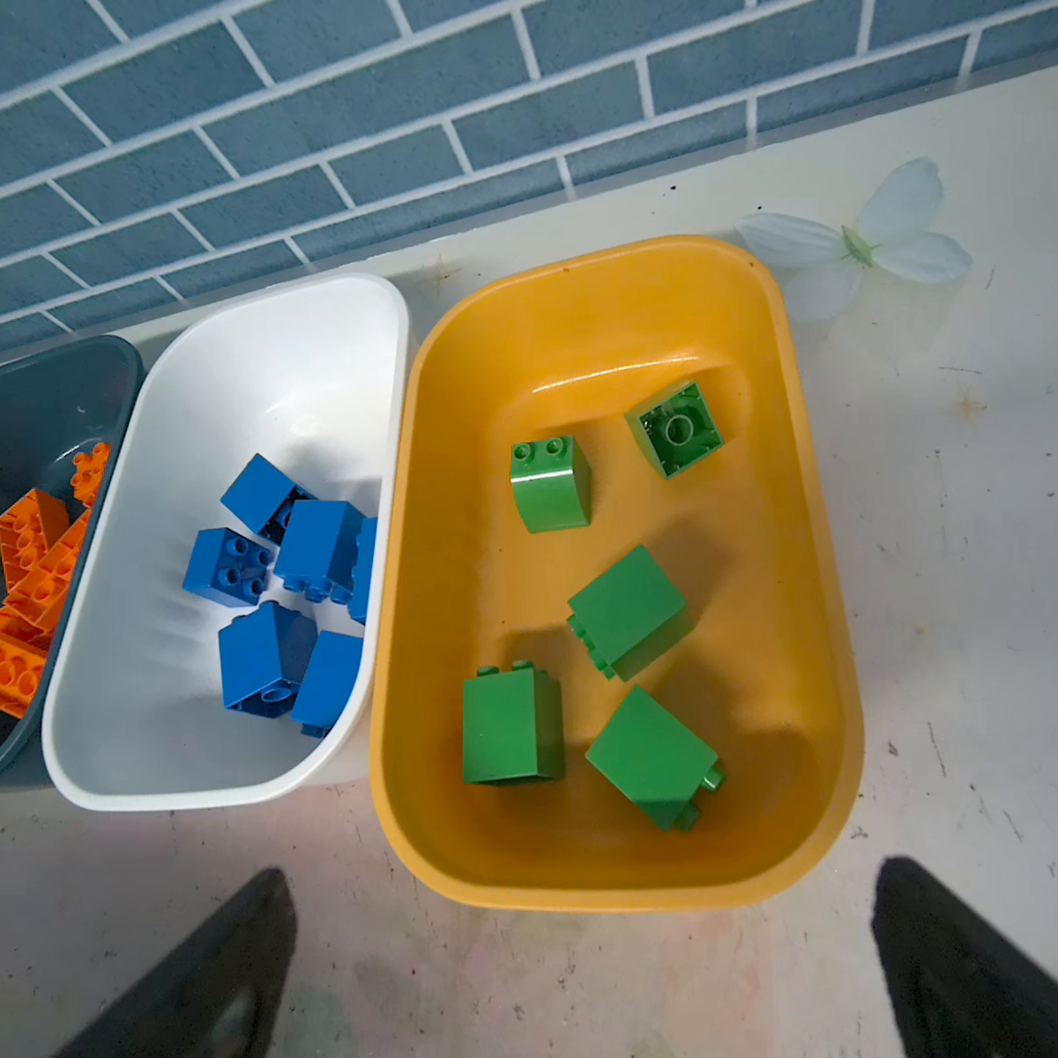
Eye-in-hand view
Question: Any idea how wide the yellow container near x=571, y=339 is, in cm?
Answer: 16.5 centimeters

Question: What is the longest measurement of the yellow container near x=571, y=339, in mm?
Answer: 245 millimeters

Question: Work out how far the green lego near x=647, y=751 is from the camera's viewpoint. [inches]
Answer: 8.6 inches

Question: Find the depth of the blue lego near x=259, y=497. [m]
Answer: 0.319 meters

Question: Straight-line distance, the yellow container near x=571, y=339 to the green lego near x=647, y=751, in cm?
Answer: 19.5 centimeters

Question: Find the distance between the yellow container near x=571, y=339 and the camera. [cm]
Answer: 30.8 centimeters

